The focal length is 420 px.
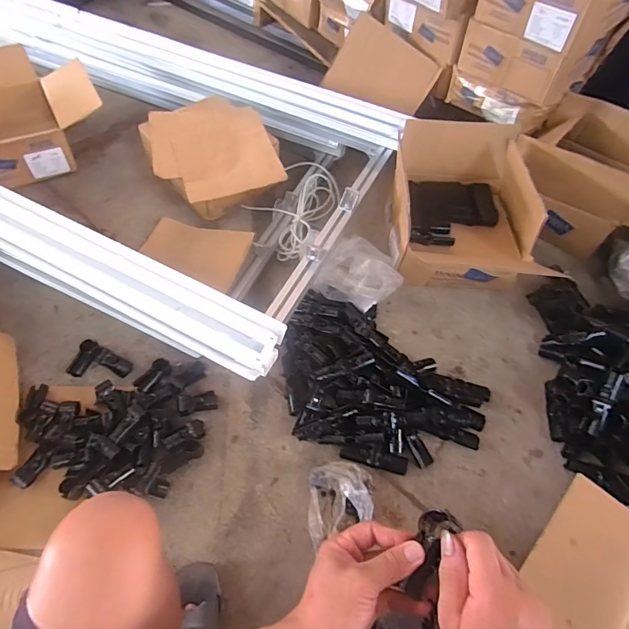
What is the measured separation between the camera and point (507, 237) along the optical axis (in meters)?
1.082

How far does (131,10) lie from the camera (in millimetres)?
1925

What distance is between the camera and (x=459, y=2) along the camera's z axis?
1143mm

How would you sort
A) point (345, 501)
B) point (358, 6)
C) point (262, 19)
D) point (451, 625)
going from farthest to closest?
1. point (262, 19)
2. point (358, 6)
3. point (345, 501)
4. point (451, 625)

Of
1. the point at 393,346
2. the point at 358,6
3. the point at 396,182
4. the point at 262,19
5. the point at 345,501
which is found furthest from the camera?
the point at 262,19

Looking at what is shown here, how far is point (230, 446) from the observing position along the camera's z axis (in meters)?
0.838

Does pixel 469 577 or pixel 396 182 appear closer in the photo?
pixel 469 577

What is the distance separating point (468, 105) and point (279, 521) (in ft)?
4.063

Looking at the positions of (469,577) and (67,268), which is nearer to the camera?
(469,577)

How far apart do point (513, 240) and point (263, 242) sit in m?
0.625

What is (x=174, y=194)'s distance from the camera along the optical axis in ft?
3.876

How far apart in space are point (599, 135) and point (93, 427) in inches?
60.34

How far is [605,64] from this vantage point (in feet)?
4.431

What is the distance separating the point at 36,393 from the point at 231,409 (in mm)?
387

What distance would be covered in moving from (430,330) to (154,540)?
76.2 cm

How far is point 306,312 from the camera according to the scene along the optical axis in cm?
100.6

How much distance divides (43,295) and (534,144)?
4.207ft

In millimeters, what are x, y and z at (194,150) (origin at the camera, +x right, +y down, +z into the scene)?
(-325, -444, 1115)

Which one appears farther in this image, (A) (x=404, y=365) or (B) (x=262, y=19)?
(B) (x=262, y=19)

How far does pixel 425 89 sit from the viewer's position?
4.267 feet

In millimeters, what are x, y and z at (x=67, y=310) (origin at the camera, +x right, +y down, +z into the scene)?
(-580, -11, 967)

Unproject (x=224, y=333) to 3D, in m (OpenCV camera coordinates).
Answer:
(-0.165, 0.033, 0.764)

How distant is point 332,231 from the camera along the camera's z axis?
3.234 ft
